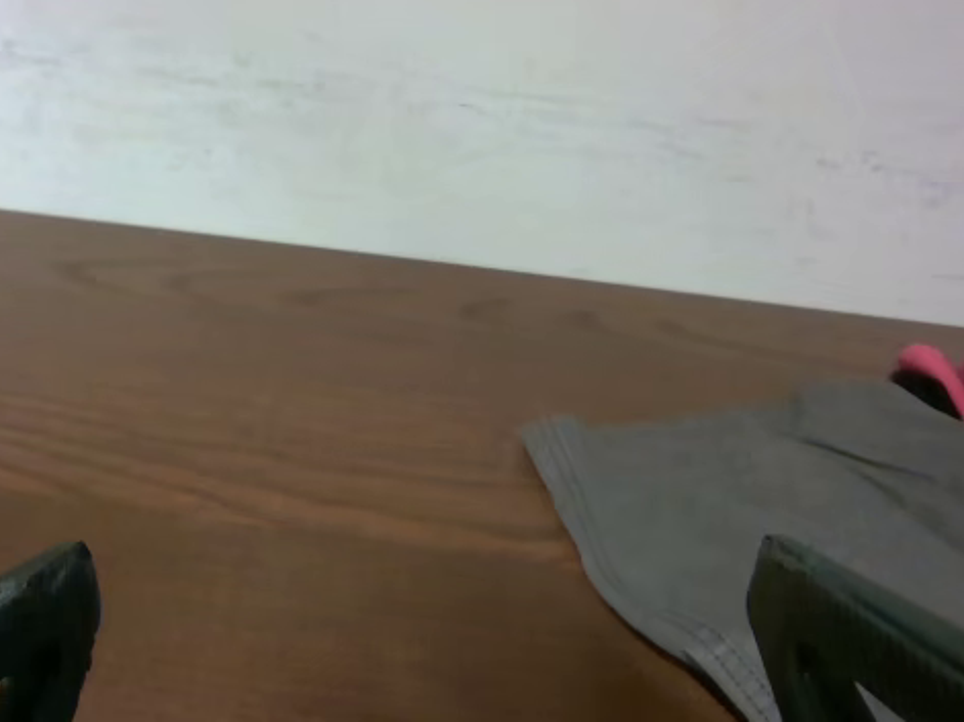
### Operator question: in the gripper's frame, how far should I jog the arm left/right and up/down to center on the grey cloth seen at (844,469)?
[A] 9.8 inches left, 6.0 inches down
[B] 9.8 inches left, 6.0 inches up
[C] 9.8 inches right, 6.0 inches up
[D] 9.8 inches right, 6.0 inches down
D

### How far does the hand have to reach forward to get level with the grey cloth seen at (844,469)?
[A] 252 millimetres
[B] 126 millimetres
A

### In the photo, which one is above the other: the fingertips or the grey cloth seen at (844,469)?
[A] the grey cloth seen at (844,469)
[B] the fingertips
A

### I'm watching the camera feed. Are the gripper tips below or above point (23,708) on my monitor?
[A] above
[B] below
A

